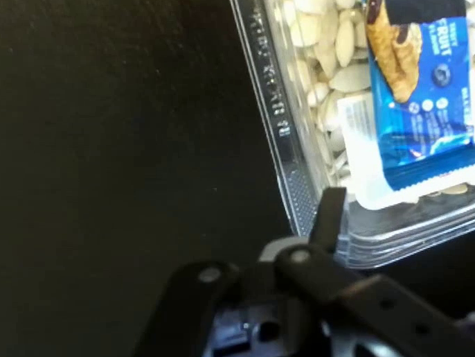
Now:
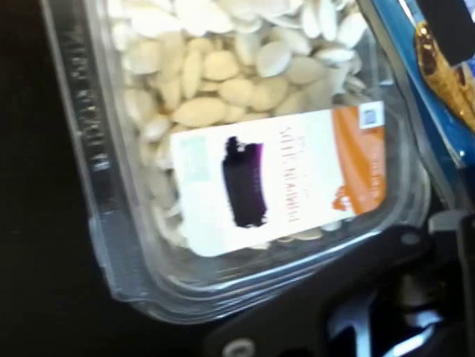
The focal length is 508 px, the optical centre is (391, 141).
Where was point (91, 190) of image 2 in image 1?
[277, 152]
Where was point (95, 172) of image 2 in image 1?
[280, 137]
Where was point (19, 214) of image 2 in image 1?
[211, 173]
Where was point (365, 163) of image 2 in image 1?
out of view
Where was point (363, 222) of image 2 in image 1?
out of view
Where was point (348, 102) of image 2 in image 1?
out of view
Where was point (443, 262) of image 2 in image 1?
on the gripper
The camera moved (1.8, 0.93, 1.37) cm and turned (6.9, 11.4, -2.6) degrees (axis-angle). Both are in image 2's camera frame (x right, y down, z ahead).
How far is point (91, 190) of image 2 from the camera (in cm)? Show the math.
In image 1: (277, 152)
Lens distortion: small
Without the rotation = (277, 152) rotated by (-6.9, -11.4, 2.6) degrees = (161, 209)
Disparity in x = 161 - 91 = 70 px
Pixels from centre = 161 - 391 = -230 px
Depth = (focal length * move right - pixels from centre * move ahead) / disparity = (508 * 1.8 - (-230) * 1.37) / 70 = (914.4 - (-315.1)) / 70 = 1229.5 / 70 = 17.6 cm
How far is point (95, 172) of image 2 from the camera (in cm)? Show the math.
In image 1: (280, 137)
Lens distortion: small
Without the rotation = (280, 137) rotated by (-6.9, -11.4, 2.6) degrees = (165, 193)
Disparity in x = 165 - 95 = 70 px
Pixels from centre = 165 - 391 = -226 px
Depth = (focal length * move right - pixels from centre * move ahead) / disparity = (508 * 1.8 - (-226) * 1.37) / 70 = (914.4 - (-309.62)) / 70 = 1224.02 / 70 = 17.5 cm
